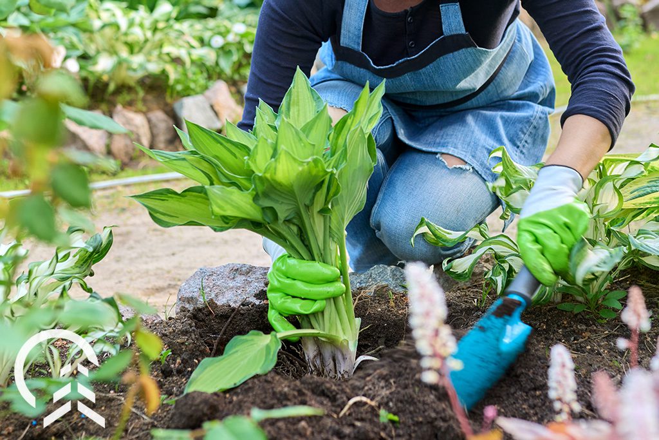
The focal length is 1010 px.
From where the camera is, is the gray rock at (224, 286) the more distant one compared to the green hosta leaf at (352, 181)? yes
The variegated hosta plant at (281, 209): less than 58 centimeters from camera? no
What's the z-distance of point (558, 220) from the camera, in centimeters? Roughly 121.9 centimeters.
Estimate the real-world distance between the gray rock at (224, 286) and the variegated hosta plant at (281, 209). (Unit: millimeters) Close to 526 millimeters.
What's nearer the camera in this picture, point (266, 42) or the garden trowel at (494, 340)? The garden trowel at (494, 340) is closer.
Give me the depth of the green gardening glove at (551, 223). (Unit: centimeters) The depth is 122.2 centimeters.
